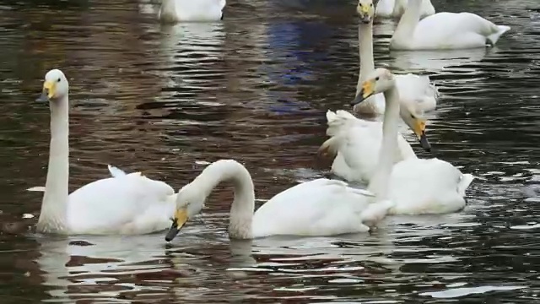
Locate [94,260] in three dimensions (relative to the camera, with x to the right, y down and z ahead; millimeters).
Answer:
(-1137, 704, 10148)

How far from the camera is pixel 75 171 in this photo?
13.1 m

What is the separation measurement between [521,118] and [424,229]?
191 inches

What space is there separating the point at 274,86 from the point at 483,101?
253 centimetres

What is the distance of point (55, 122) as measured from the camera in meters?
11.2

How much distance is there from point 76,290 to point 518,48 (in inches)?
545

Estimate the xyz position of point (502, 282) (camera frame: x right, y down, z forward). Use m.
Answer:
(1.42, 0.80, 9.55)

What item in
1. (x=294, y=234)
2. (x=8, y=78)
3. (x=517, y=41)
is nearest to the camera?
(x=294, y=234)

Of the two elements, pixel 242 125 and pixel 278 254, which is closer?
pixel 278 254

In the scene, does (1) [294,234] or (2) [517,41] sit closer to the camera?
(1) [294,234]

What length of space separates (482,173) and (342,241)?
249 centimetres

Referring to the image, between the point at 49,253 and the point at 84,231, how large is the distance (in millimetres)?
550

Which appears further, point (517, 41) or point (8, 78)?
point (517, 41)

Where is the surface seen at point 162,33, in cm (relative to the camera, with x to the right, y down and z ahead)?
(-162, -179, 2359)

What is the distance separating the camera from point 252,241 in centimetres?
1079

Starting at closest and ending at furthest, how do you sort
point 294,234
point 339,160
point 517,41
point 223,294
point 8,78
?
point 223,294 < point 294,234 < point 339,160 < point 8,78 < point 517,41

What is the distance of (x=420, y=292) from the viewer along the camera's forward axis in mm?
9273

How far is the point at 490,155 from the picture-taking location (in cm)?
1376

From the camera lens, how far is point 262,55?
20953 millimetres

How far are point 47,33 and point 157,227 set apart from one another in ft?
40.2

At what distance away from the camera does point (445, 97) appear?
17547 mm

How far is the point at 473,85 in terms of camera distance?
18.3 meters

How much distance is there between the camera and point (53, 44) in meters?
21.6
